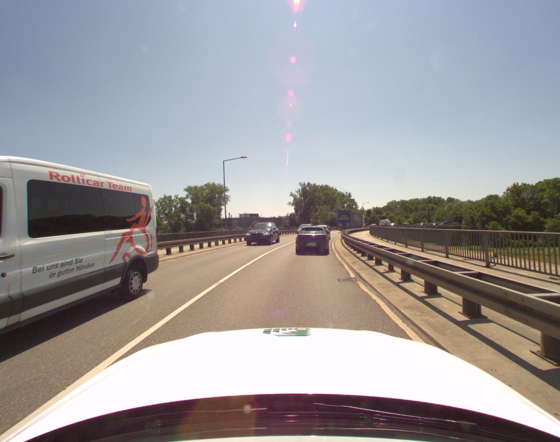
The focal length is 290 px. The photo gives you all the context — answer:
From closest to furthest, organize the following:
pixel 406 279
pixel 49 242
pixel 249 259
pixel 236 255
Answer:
pixel 49 242 → pixel 406 279 → pixel 249 259 → pixel 236 255

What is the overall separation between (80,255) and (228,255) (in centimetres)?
1034

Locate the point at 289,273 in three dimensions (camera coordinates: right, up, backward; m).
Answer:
(0.30, -1.58, -8.88)

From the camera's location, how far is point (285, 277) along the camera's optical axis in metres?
8.19

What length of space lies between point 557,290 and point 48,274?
8.31 m

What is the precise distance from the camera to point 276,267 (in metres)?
10.2

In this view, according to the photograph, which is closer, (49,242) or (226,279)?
(49,242)

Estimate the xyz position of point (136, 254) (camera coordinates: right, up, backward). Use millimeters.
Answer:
(-2942, -694, -6042)

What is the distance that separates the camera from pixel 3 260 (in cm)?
334

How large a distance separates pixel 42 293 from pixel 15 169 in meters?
1.60

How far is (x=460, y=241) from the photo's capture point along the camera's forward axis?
938 centimetres

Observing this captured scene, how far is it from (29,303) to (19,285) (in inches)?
10.5

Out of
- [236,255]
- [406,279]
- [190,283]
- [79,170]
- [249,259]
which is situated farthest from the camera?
[236,255]

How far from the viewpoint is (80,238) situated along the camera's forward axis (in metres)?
4.50

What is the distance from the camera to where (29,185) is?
372 cm

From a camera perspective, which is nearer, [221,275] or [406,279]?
[406,279]

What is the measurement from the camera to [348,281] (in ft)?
25.5

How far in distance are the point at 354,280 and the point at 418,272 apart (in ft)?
8.85

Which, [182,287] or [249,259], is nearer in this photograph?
[182,287]

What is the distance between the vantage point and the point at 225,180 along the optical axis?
31.1 m

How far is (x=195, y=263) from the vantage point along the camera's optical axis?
11.5 metres

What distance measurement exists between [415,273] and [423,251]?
8.42 metres

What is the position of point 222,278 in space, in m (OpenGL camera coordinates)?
(-1.59, -1.59, -8.16)
